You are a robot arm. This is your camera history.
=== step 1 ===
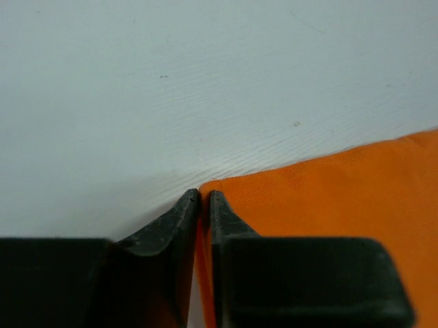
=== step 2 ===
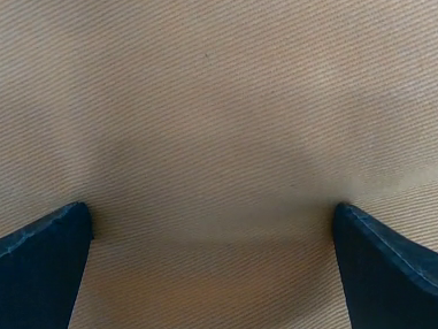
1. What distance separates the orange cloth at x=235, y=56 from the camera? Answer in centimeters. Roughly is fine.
14 cm
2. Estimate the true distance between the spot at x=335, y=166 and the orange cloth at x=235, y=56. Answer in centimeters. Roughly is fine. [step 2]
5 cm
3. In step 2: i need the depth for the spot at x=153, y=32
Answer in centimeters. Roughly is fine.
14 cm
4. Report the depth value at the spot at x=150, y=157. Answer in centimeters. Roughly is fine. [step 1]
19 cm
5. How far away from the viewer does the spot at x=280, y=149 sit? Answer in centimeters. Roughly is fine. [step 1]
22 cm
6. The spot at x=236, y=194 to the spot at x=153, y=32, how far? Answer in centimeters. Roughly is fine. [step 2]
6 cm
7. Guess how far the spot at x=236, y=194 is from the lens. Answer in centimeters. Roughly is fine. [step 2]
15 cm
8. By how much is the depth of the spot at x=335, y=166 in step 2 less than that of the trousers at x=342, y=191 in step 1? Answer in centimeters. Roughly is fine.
7 cm
